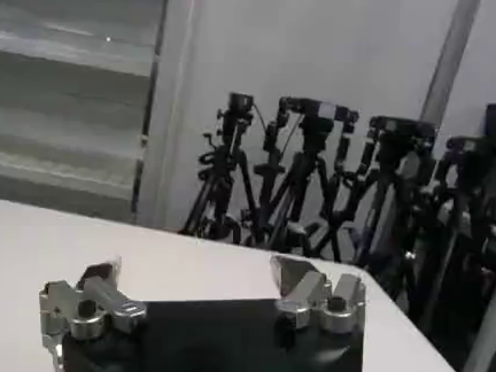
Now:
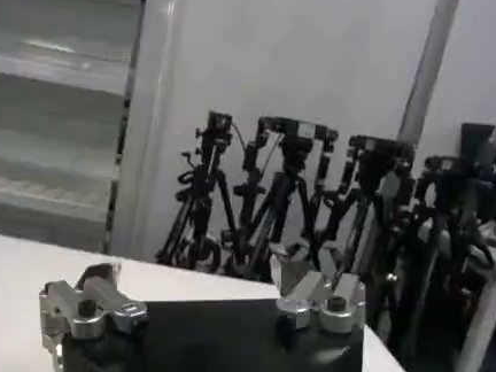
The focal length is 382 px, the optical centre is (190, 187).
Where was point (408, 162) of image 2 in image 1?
[429, 142]
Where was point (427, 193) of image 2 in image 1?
[448, 174]
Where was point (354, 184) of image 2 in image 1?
[374, 164]
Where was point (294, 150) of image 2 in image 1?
[314, 131]
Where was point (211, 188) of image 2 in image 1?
[233, 168]
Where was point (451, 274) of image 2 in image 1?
[471, 255]
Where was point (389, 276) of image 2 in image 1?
[408, 254]
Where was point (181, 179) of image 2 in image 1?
[203, 159]
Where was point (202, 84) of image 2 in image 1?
[223, 66]
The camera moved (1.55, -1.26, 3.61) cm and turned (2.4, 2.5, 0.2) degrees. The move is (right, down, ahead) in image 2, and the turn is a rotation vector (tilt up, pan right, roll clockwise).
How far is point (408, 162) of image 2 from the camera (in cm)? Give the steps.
Match in image 1: (429, 142)
Lens distortion: small
Without the rotation = (429, 142) rotated by (-2.4, -2.5, -0.2) degrees = (405, 158)
Shift in y = 158 - 162 = -4 px, too small to triangulate
Depth: about 107.4 cm
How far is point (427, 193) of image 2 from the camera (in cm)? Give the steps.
Match in image 1: (448, 174)
Lens distortion: small
Without the rotation = (448, 174) rotated by (-2.4, -2.5, -0.2) degrees = (424, 189)
Shift in y = 189 - 193 = -4 px, too small to triangulate
Depth: about 136.9 cm
